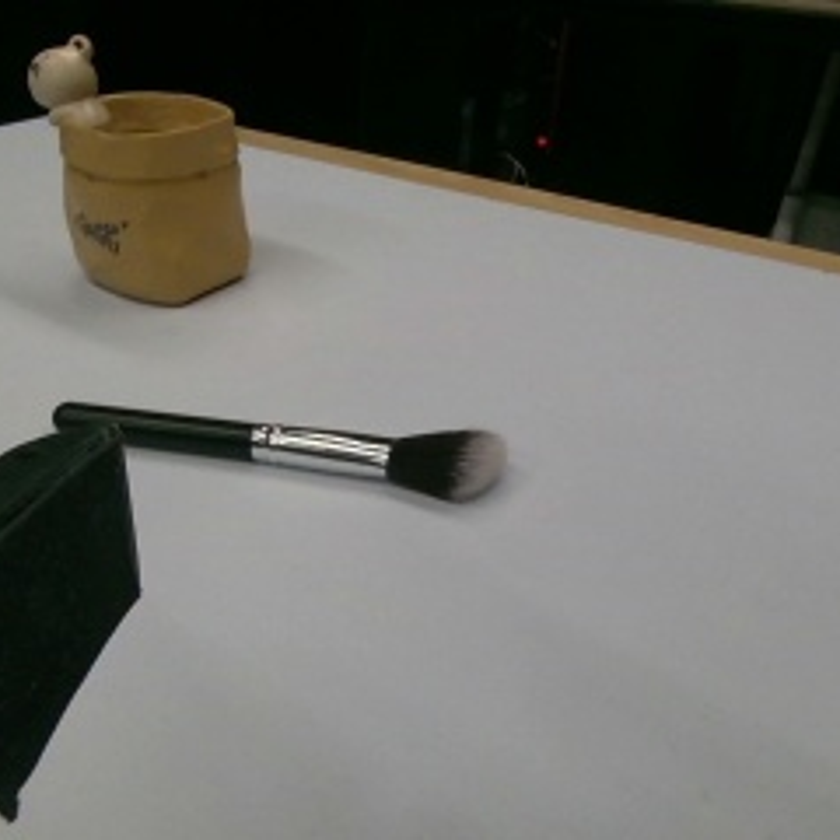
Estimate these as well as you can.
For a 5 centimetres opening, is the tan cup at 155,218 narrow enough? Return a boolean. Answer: false
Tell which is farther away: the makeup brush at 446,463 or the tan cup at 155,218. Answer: tan cup
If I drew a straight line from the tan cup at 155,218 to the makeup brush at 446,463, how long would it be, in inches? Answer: 7.2
